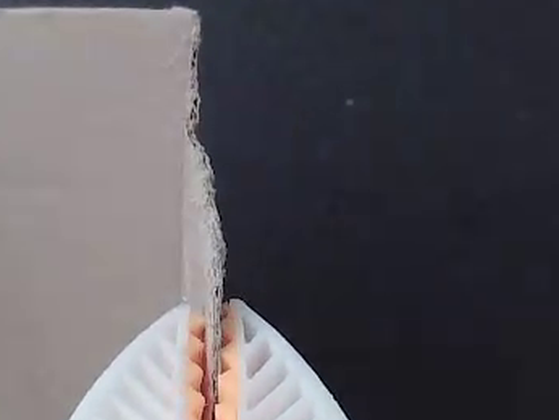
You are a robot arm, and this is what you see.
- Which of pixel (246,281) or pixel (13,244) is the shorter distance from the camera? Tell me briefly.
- I'd say pixel (13,244).
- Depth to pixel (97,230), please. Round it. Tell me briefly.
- I'd say 0.19 metres.
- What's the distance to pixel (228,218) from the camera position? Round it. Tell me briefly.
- I'd say 0.31 metres.
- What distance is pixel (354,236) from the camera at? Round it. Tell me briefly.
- Somewhere near 0.30 metres.
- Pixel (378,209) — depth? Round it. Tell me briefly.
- Estimated at 0.30 metres.
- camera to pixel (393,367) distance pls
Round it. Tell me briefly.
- Somewhere near 0.28 metres.
